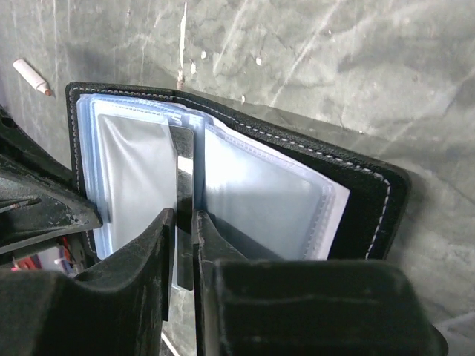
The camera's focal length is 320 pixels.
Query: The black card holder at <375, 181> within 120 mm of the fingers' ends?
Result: Yes.
